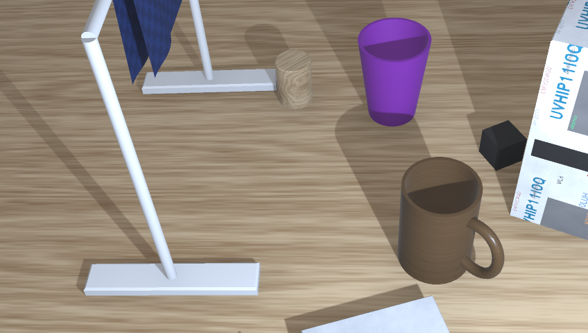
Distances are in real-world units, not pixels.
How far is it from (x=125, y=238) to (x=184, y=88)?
21.6 centimetres

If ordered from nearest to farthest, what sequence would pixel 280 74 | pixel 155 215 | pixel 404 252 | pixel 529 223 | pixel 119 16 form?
1. pixel 119 16
2. pixel 155 215
3. pixel 404 252
4. pixel 529 223
5. pixel 280 74

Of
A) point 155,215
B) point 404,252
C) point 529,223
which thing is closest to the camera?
point 155,215

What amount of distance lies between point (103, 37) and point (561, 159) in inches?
23.76

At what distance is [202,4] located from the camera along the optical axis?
97.0 cm

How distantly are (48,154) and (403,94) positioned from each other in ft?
1.297

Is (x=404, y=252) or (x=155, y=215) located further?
(x=404, y=252)

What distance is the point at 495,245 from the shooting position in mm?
571

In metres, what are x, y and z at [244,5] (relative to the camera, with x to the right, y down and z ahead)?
(-0.067, -0.218, 0.961)

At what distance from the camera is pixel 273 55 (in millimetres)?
882

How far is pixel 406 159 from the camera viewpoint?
29.35 inches

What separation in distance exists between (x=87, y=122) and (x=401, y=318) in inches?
17.30

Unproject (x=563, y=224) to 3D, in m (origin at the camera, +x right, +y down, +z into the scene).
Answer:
(0.250, 0.054, 0.660)

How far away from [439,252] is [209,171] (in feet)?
0.886

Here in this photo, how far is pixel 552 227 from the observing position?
66.9cm

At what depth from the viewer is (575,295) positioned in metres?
0.621

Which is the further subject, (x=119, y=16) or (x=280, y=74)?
(x=280, y=74)

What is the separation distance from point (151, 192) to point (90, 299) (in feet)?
0.439

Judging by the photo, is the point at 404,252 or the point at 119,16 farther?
the point at 404,252

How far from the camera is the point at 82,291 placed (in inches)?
26.05

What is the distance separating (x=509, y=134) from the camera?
716mm

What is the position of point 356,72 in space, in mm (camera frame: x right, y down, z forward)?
(75, -112, 848)

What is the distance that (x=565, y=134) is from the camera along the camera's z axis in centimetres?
58.7
